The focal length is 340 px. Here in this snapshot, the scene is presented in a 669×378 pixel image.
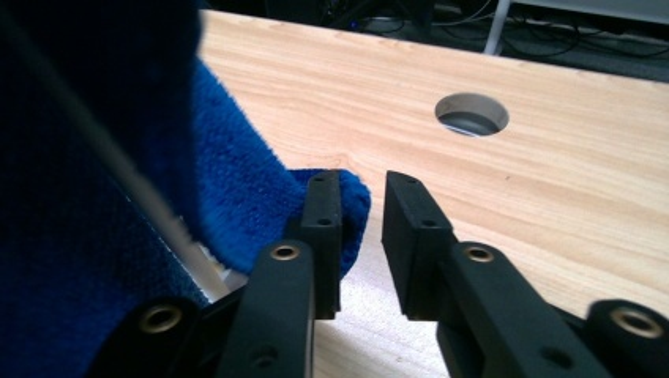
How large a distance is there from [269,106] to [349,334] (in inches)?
7.21

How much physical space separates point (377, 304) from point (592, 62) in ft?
5.593

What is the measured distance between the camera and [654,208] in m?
0.181

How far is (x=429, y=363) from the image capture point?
140mm

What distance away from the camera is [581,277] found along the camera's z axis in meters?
0.159

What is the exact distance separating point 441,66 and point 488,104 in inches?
2.30

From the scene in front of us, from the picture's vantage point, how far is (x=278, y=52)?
1.055 ft

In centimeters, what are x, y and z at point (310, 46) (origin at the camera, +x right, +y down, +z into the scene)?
(-2.3, -13.6, 32.6)

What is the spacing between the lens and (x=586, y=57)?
1412 millimetres

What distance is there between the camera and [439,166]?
0.212 metres

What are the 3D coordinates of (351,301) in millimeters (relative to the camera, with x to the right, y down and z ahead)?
(8, 53, 160)

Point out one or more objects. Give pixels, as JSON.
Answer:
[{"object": "towel", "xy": [237, 196]}]

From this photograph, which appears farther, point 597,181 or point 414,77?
point 414,77

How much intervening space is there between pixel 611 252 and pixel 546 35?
5.803ft

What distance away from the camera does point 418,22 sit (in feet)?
4.510

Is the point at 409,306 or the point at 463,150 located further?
the point at 463,150

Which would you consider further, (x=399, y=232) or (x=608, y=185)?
(x=608, y=185)

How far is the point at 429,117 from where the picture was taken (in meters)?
0.244
